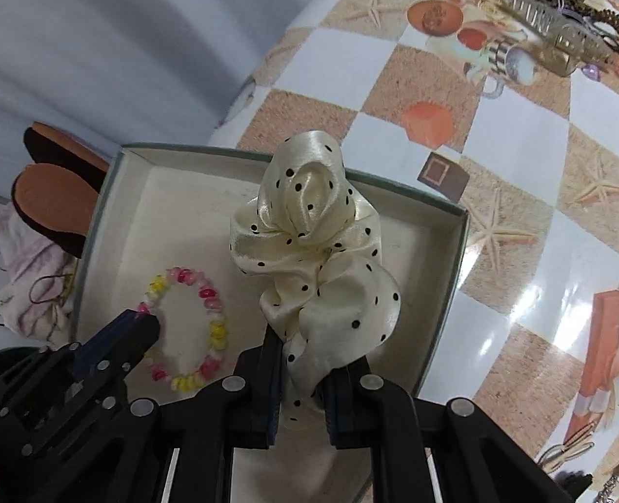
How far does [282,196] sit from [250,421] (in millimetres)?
70

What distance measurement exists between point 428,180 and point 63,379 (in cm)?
23.0

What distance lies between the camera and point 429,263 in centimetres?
13.0

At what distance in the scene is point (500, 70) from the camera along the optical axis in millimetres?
138

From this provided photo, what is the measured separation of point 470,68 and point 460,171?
0.255 ft

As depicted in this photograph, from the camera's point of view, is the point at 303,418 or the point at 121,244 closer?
the point at 303,418

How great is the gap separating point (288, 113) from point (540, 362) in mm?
205

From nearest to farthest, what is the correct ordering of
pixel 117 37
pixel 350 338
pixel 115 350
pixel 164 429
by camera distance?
pixel 164 429
pixel 350 338
pixel 115 350
pixel 117 37

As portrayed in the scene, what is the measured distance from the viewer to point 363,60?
0.540ft

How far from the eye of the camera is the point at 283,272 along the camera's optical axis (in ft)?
0.36

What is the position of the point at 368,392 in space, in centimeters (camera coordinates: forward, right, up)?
(7.5, 1.7, -3.9)

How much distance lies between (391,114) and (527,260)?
109 mm

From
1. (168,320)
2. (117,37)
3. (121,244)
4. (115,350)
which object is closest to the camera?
(115,350)

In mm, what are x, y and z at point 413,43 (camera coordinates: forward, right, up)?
(157, 71, 139)

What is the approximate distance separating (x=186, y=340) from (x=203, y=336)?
0.01 meters

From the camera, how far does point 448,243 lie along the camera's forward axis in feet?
0.40

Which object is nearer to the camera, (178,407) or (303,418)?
(178,407)

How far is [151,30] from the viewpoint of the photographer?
0.896ft

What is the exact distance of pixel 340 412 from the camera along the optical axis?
0.07 m

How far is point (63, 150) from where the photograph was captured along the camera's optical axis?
1.131 ft

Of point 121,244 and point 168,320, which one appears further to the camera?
point 121,244

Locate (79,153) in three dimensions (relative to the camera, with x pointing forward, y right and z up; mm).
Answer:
(376, -386, 165)

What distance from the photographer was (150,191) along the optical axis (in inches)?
7.66
